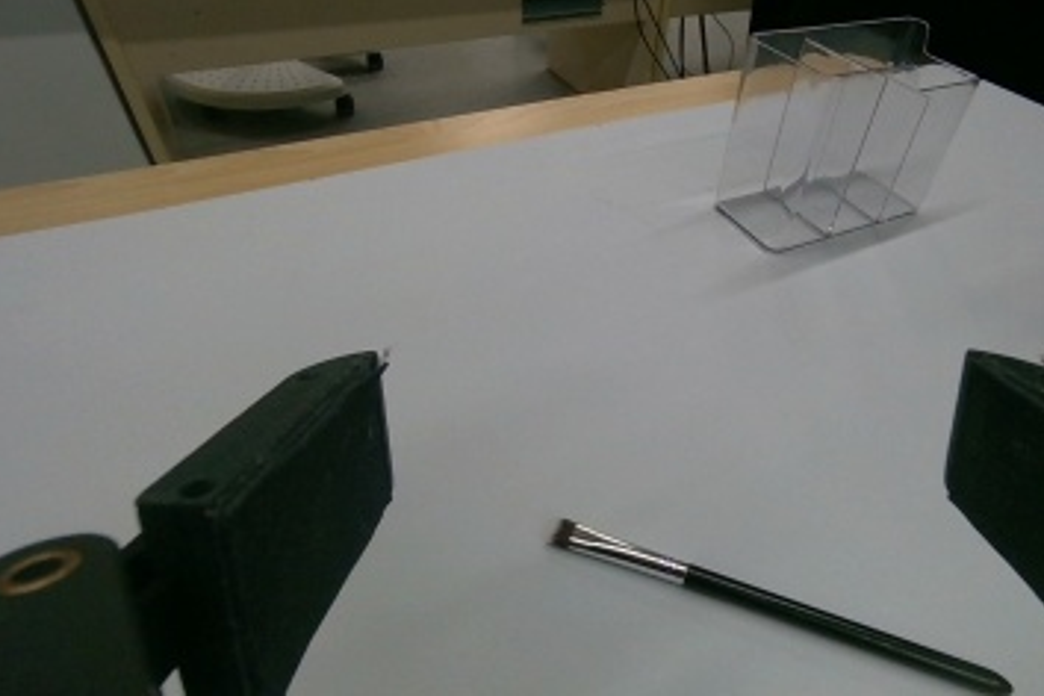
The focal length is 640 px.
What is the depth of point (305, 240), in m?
0.34
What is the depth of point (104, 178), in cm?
40.1
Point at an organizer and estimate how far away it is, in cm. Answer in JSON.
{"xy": [850, 101], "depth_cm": 30.7}
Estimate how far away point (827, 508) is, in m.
0.24
